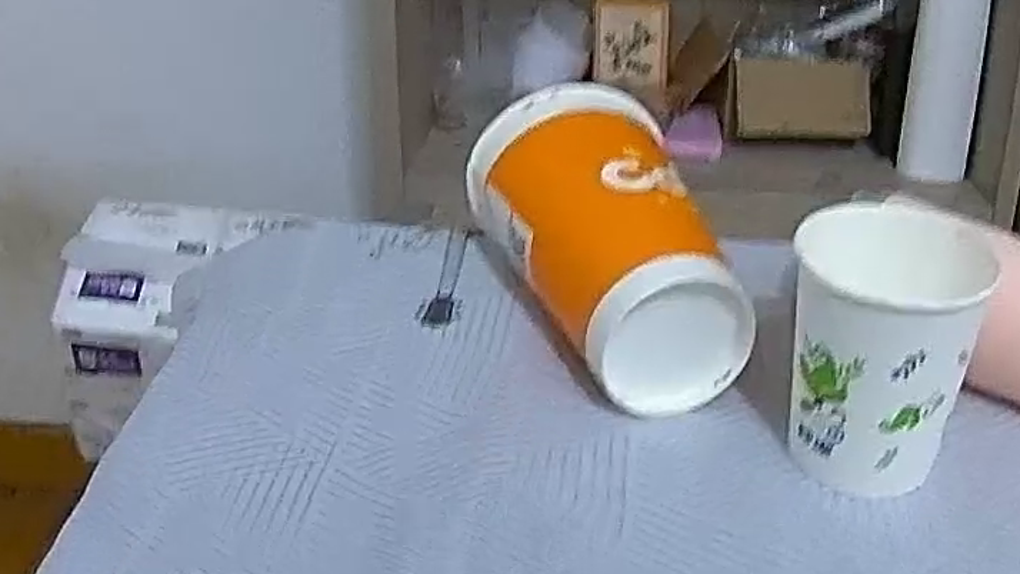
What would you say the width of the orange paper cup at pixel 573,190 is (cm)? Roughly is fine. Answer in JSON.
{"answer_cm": 7}
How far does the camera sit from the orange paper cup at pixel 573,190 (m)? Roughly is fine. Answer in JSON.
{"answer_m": 0.40}
